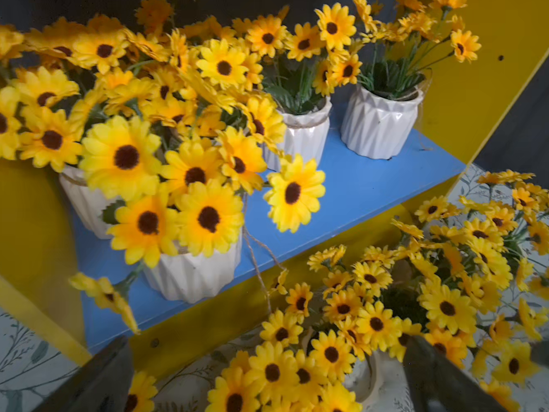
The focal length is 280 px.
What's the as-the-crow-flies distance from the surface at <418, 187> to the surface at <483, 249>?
About 102 millimeters.
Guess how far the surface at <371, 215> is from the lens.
About 328 millimeters.
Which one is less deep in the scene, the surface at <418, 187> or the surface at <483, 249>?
The surface at <483, 249>.
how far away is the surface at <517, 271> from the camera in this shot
About 320 millimeters.
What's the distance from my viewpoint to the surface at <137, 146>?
About 130 millimeters.
